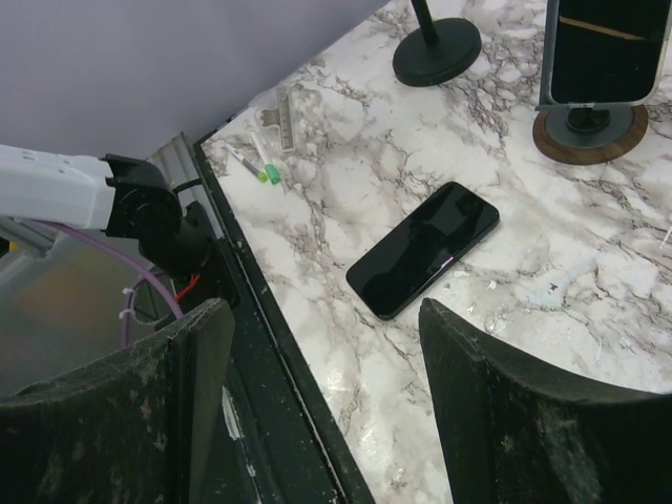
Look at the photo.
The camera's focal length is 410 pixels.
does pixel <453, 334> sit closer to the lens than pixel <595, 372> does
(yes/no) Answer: Yes.
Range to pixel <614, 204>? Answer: Approximately 0.341 meters.
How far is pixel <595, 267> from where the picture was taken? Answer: Approximately 0.323 meters.
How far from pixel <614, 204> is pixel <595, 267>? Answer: Approximately 0.062 meters.
